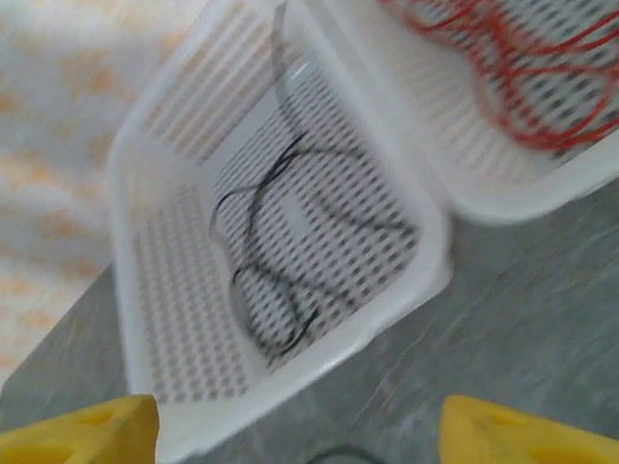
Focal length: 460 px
**If you stretched a string from the point at (x=279, y=259) straight to the point at (x=26, y=285), how long would it be?**
It's about 44.0cm.

**The point at (x=455, y=34): more than 60cm from the lens or not?**
No.

**How far from the point at (x=455, y=34) is the point at (x=44, y=385)?**
Straight line: 73.7cm.

**ok so the point at (x=44, y=385) and the point at (x=238, y=246), which one is further away from the camera in this shot**
The point at (x=44, y=385) sits farther back.

**Tell me whether the point at (x=279, y=259) is closer to the camera than the point at (x=26, y=285).**
Yes.

**Which sits further from the lens, the point at (x=466, y=206) or the point at (x=388, y=437)?**
The point at (x=388, y=437) lies farther out.

